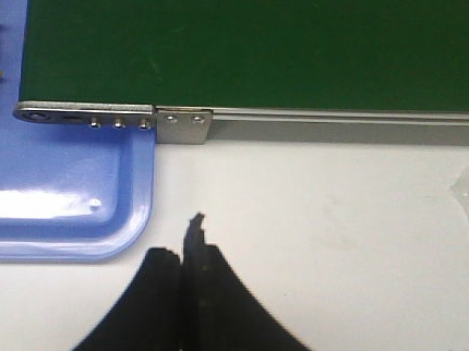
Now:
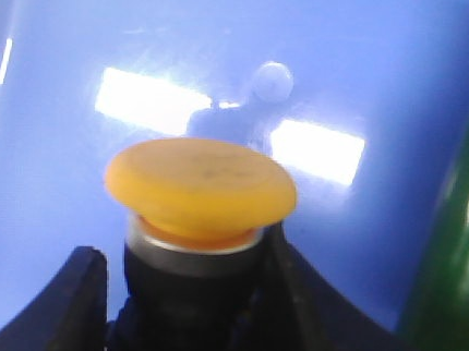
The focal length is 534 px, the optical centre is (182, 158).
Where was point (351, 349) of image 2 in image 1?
on the gripper
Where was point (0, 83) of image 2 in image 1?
out of view
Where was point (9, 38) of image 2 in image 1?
out of view
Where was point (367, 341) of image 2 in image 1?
on the gripper
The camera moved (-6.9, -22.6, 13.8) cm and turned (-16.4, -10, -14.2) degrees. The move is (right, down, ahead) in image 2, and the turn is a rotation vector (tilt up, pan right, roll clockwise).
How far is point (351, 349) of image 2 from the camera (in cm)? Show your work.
Same point in image 1: it moves with the camera, so can't triangulate
Estimated depth ≈ 7.6 cm
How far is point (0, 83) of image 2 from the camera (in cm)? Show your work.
Same point in image 1: out of view, so can't triangulate
Estimated depth ≈ 22.4 cm
